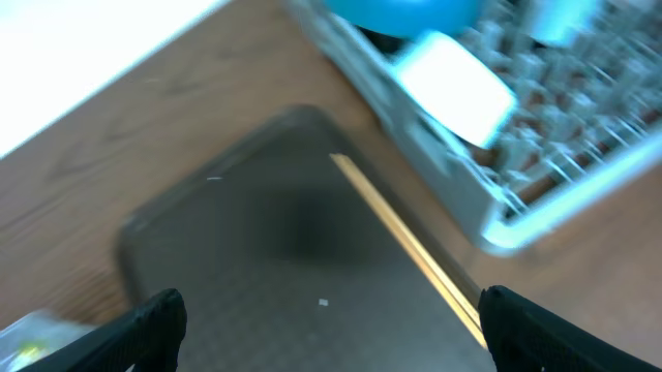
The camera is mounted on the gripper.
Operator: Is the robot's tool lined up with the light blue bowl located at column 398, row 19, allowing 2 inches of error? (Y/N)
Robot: N
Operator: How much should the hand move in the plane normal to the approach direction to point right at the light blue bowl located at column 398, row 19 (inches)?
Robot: 2.5 to the right, 3.0 up
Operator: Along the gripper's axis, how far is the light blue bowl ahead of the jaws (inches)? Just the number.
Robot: 11.3
